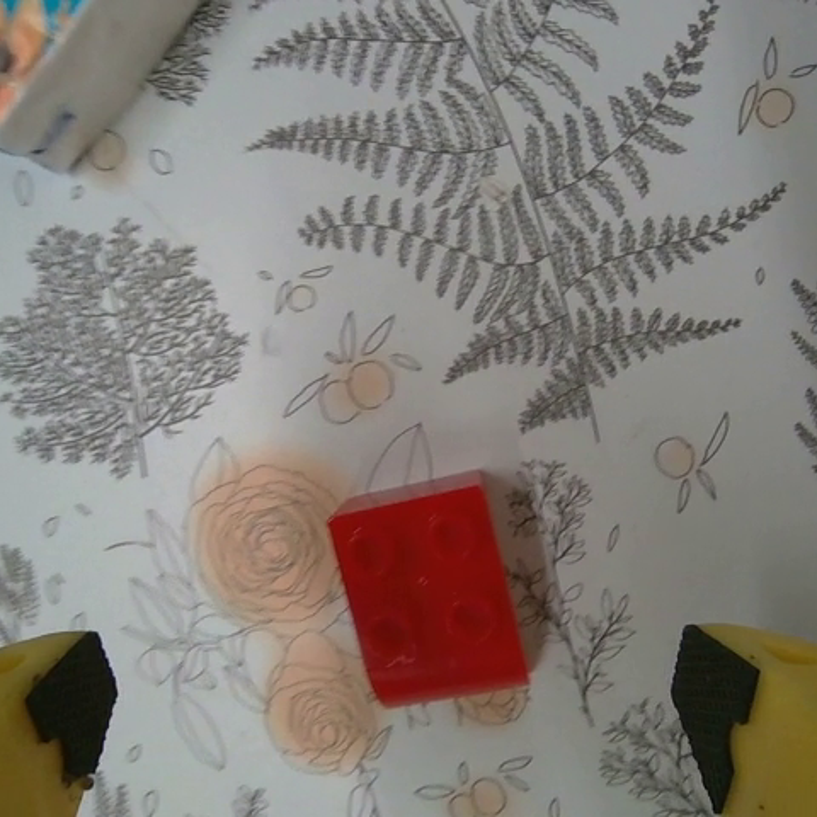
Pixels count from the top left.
The distance from the gripper fingertips to the lone red brick at (434, 586) is what? [centimetres]
3.7
